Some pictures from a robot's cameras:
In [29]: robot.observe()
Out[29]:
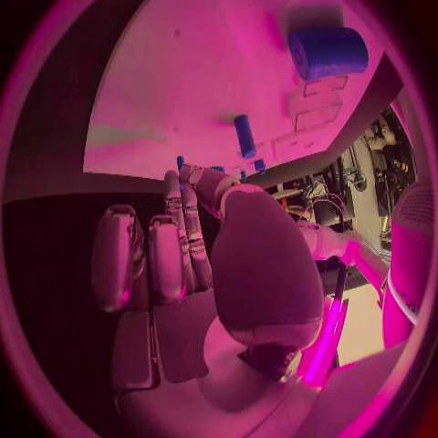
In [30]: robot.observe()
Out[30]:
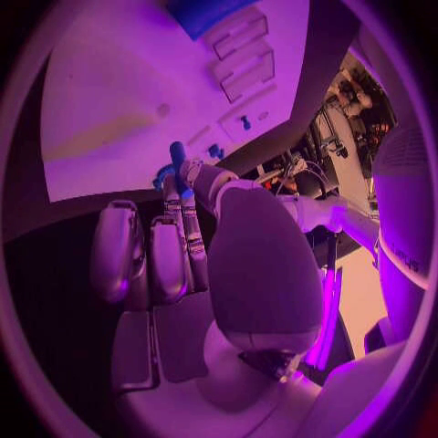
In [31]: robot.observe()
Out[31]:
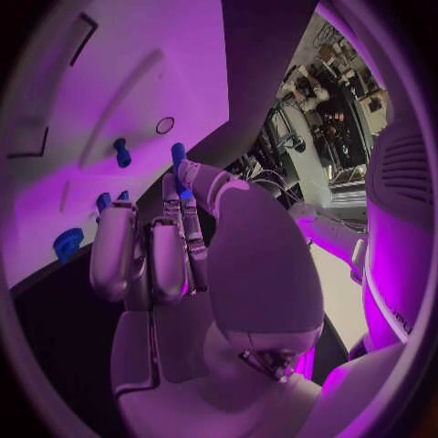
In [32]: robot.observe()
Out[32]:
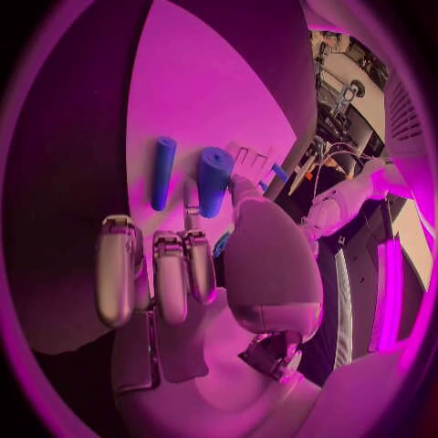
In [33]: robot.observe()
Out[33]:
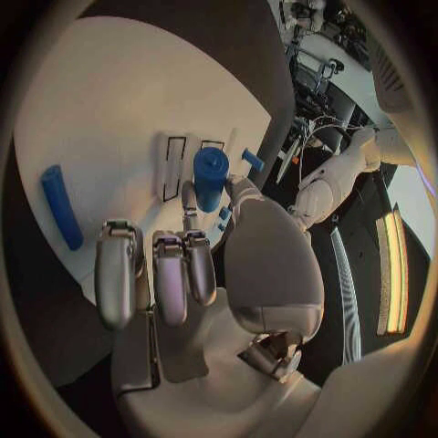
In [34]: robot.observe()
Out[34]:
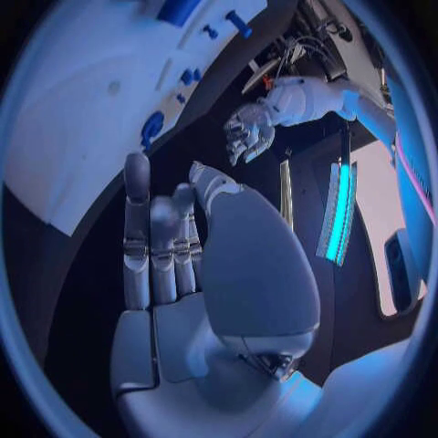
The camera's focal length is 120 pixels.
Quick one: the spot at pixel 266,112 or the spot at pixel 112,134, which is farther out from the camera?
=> spot at pixel 266,112
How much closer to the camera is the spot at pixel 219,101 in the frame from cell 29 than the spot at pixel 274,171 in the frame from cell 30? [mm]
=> 1394
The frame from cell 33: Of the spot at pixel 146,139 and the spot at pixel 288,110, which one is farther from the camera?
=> spot at pixel 288,110
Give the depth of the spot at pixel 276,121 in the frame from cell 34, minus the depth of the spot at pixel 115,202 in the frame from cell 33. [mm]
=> 199
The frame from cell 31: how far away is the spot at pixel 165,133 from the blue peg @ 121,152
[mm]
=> 60
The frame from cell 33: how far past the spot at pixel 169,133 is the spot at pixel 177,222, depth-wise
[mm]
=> 83
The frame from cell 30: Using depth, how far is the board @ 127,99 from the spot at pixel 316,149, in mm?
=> 768
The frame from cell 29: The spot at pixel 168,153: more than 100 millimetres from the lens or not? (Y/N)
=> Y
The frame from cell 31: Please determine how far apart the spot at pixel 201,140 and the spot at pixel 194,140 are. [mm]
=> 20
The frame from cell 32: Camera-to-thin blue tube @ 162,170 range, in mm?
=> 80
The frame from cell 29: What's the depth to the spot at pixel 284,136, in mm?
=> 180
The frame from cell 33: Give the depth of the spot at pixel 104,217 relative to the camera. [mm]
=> 81
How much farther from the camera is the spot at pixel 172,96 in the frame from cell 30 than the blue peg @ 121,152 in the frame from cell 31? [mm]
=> 24
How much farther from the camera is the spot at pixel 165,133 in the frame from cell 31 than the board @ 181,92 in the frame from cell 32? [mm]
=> 63
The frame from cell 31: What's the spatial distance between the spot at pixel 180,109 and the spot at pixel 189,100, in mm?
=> 13
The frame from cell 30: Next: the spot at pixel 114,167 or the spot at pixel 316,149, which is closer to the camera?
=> spot at pixel 114,167
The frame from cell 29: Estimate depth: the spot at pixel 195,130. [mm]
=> 136
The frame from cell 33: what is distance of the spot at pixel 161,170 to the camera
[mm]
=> 103
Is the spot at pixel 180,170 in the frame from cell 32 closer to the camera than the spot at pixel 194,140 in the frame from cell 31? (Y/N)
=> Y
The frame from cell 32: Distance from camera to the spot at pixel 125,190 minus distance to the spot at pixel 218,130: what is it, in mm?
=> -25
